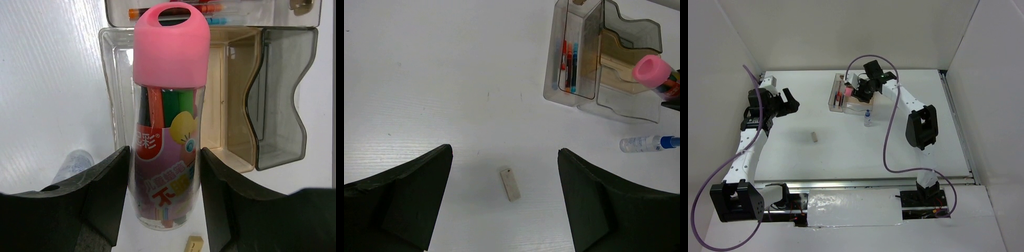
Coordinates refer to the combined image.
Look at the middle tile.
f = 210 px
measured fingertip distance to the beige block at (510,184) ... 9 in
